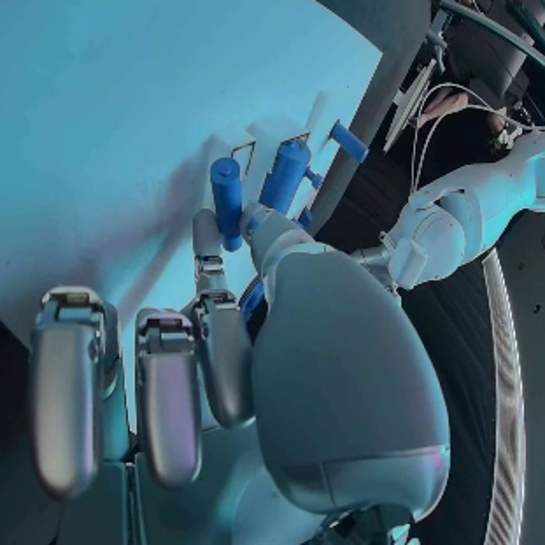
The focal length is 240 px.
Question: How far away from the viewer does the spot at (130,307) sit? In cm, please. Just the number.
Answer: 12.2

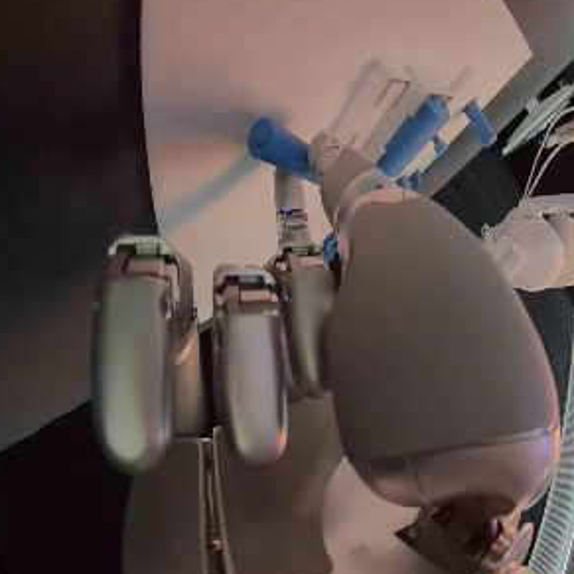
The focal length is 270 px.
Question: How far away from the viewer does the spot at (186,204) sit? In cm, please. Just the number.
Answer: 13.9

